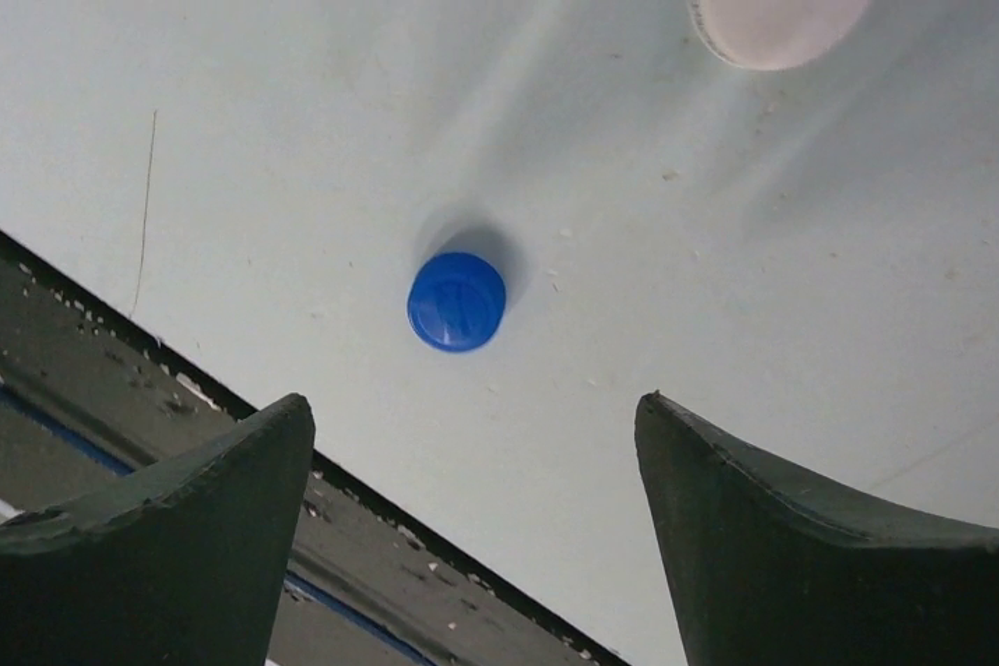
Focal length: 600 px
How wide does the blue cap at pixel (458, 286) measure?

About 2.8 centimetres.

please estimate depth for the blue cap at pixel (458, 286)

That's 18.4 centimetres.

